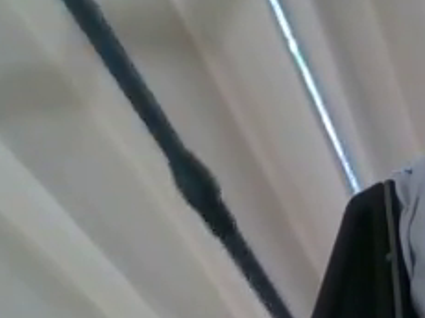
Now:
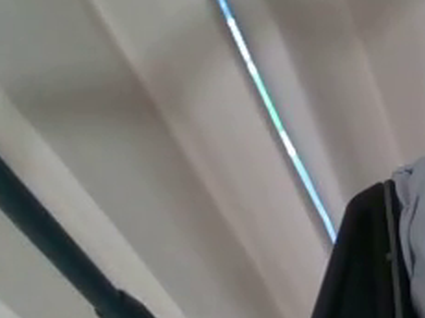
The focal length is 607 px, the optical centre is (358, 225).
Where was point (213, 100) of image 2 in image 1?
[241, 32]
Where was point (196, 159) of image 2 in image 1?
[226, 89]
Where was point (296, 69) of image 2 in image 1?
[311, 2]
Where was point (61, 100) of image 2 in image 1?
[117, 32]
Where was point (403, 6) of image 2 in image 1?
out of view
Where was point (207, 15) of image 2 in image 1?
out of view
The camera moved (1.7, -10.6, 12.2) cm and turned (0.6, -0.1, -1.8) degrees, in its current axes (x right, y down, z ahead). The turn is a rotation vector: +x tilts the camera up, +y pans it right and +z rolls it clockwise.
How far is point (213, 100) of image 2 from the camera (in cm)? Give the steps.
Same point in image 1: (241, 32)
Lens distortion: small
Corrected for the turn = (241, 32) rotated by (-0.6, 0.1, 1.8) degrees = (248, 35)
Shift in y = 35 - 100 = -65 px
Pixels from centre = 35 - 225 = -190 px
Depth = (focal length * move down - pixels from centre * move ahead) / shift = (607 * (-10.6) - (-190) * 12.2) / (-65) = (-6434.2 - (-2318)) / (-65) = -4116.2 / (-65) = 63.3 cm
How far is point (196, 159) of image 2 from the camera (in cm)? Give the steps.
Same point in image 1: (226, 89)
Lens distortion: small
Corrected for the turn = (226, 89) rotated by (-0.6, 0.1, 1.8) degrees = (232, 92)
Shift in y = 92 - 159 = -67 px
Pixels from centre = 92 - 225 = -133 px
Depth = (focal length * move down - pixels from centre * move ahead) / shift = (607 * (-10.6) - (-133) * 12.2) / (-67) = (-6434.2 - (-1622.6)) / (-67) = -4811.6 / (-67) = 71.8 cm
